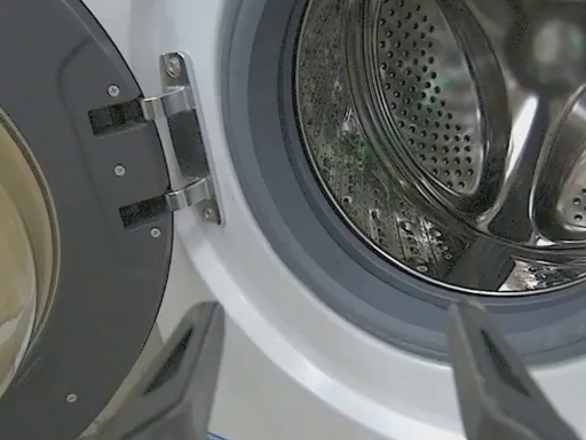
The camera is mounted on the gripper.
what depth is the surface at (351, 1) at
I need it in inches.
approximately 29.8 in
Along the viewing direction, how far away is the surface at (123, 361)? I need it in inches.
approximately 18.3 in
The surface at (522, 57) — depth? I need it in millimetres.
approximately 656 mm
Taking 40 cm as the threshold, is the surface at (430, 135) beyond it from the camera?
yes
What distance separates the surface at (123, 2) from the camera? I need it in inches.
approximately 17.2 in
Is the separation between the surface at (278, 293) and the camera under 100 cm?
yes
